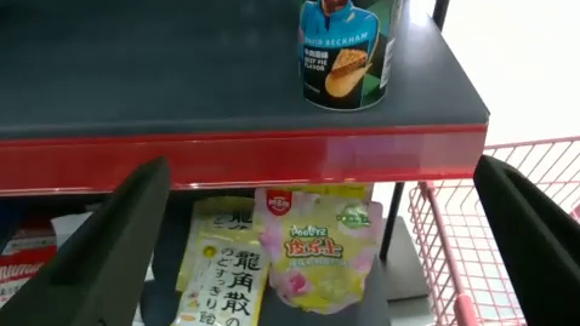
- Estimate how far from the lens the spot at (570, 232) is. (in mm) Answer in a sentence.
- From the viewpoint of this photo, the spot at (570, 232) is 92 mm away.
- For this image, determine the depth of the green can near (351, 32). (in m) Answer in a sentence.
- The green can near (351, 32) lies at roughly 0.249 m from the camera.
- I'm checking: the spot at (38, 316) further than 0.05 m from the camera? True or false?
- true
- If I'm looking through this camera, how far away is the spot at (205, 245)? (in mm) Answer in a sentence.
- The depth of the spot at (205, 245) is 681 mm.
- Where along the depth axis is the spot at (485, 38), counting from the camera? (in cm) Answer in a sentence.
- Relative to the camera, the spot at (485, 38) sits at a depth of 231.0 cm.
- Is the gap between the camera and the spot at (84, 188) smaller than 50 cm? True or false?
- true
